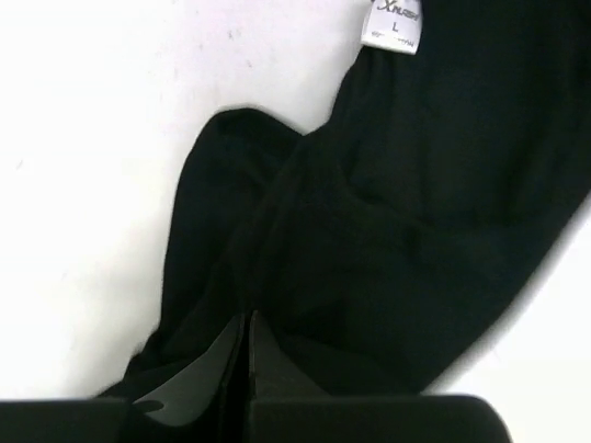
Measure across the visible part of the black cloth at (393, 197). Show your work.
Physical span ≈ 16.9 cm
Opposite edges: (175, 197), (583, 197)
Apparent span = 583 - 175 = 408 px
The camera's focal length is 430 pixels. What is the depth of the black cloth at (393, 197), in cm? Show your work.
Depth = focal length × physical span / apparent span = 430 × 16.9 / 408 = 17.8 cm
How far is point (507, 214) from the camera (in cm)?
16.8
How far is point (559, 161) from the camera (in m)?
0.16
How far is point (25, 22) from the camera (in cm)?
21.5
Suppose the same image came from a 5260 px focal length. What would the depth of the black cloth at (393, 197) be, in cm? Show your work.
Depth = focal length × physical span / apparent span = 5260 × 16.9 / 408 = 217.9 cm
